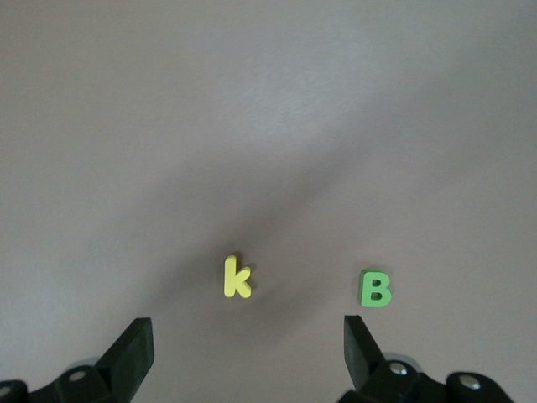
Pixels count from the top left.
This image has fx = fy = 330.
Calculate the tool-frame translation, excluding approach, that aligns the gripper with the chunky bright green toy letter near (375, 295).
right 10.2cm, down 3.3cm

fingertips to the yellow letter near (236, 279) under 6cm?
nope

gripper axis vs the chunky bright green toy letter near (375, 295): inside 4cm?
nope

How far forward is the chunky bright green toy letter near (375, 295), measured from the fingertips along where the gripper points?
10.9cm

